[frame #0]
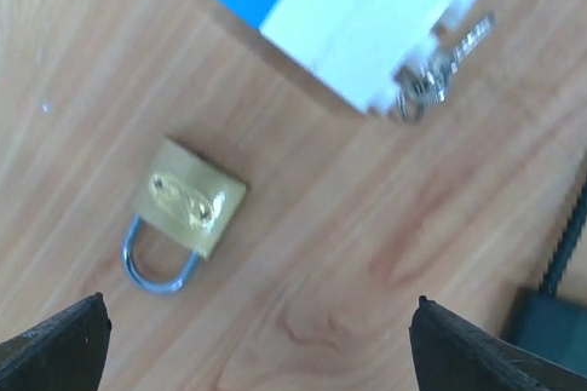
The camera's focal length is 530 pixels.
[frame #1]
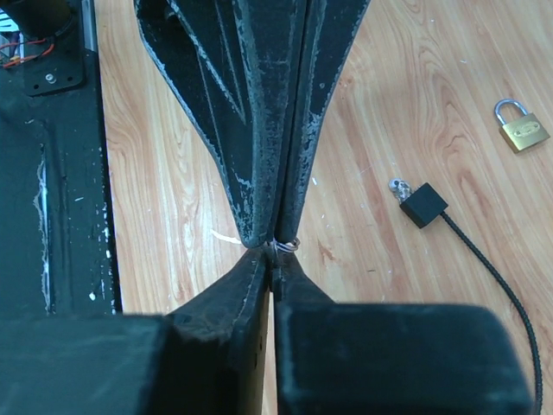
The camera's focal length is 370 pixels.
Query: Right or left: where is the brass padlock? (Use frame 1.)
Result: Right
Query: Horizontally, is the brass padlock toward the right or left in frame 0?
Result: Left
